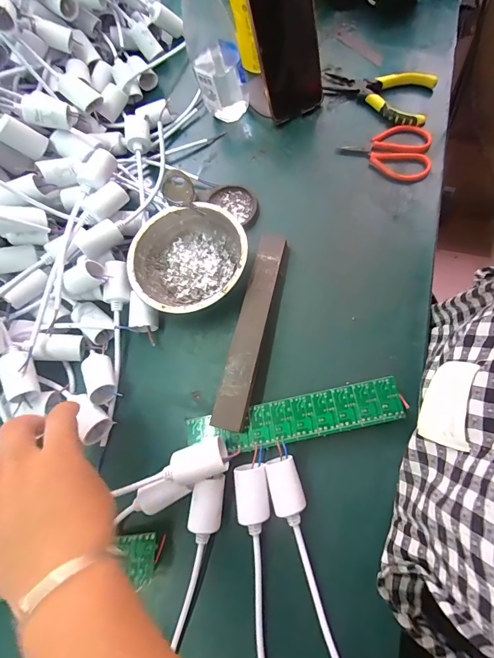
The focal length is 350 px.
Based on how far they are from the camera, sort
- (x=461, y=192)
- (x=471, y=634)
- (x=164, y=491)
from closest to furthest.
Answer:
(x=471, y=634) < (x=164, y=491) < (x=461, y=192)

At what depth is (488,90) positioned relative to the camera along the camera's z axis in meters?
0.67

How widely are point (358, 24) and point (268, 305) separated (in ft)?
1.47

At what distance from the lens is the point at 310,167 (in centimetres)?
42.3

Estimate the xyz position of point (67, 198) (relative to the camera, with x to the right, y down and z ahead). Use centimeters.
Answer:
(-19.6, -15.1, 41.1)

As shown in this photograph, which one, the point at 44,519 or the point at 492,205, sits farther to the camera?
the point at 492,205

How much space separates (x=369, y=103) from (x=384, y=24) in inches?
5.57

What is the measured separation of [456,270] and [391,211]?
801mm

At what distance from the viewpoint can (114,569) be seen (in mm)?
251

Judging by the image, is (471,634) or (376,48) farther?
(376,48)

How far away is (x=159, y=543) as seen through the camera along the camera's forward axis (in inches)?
13.91

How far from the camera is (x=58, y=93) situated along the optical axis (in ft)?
1.47

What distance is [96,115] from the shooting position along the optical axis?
46.1 centimetres

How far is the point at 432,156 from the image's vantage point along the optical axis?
15.41 inches

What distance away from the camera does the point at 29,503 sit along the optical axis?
26.8 cm

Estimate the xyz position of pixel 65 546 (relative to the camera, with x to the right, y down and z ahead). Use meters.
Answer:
(-0.108, 0.132, 0.253)

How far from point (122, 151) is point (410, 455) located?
1.586 ft

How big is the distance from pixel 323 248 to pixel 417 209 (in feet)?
0.40

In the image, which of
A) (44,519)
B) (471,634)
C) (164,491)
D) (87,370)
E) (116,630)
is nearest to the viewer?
(471,634)

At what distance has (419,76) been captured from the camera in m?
0.40

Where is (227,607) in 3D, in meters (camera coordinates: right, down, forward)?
(-0.011, 0.228, 0.327)

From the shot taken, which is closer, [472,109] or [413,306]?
[413,306]

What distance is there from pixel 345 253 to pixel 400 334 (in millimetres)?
111
